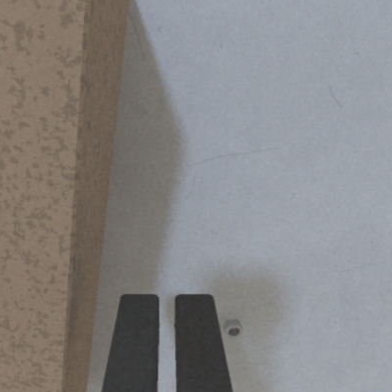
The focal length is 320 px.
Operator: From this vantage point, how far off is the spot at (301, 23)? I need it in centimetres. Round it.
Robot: About 13 cm
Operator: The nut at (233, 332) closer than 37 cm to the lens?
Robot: Yep
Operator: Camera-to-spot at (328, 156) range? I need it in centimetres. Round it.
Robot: About 16 cm
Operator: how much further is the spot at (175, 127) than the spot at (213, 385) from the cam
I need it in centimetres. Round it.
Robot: About 7 cm
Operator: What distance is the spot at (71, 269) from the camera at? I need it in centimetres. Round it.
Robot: About 8 cm
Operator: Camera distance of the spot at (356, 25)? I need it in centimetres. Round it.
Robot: About 14 cm
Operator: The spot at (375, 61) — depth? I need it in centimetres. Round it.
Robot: About 14 cm
